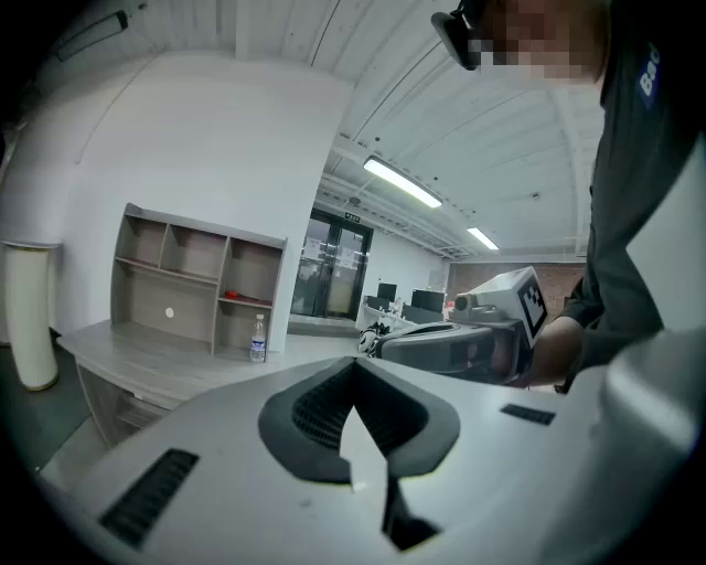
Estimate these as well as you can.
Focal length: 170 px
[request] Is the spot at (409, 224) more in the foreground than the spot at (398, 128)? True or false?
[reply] False
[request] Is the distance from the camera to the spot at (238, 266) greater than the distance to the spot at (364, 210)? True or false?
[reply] False
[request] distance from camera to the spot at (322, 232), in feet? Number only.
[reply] 12.1
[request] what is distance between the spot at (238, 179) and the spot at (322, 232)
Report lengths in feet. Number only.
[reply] 10.1
